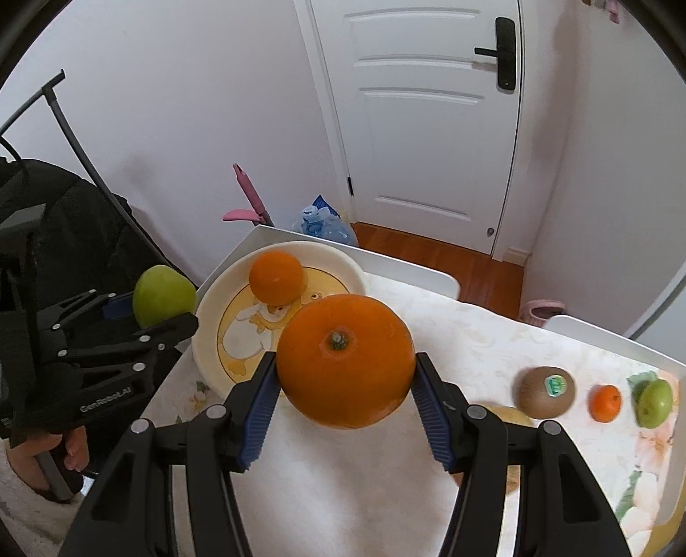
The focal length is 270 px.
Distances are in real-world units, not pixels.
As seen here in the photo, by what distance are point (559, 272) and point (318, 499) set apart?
0.83 m

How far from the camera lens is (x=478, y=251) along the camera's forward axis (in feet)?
4.10

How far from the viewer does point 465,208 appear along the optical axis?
1.11m

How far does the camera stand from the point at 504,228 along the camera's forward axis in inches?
41.63

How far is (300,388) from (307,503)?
168mm

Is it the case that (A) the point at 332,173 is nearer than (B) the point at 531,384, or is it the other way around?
(B) the point at 531,384

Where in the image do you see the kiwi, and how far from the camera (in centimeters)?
[545, 391], 16.2 centimeters

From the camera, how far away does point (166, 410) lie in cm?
23.9

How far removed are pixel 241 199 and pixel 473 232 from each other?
101.7cm

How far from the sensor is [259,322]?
29.4 centimetres

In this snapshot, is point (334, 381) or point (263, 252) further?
point (263, 252)

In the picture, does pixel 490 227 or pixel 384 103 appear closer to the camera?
pixel 384 103

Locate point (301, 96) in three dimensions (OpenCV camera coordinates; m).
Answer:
(-0.168, -0.734, 0.912)

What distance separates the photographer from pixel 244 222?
897mm

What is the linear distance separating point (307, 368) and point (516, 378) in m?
0.22

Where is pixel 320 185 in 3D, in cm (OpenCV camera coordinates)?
(-10.5, -43.9, 122.6)

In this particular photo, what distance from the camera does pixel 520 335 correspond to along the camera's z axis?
23.1 centimetres

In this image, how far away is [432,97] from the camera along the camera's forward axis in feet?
2.64
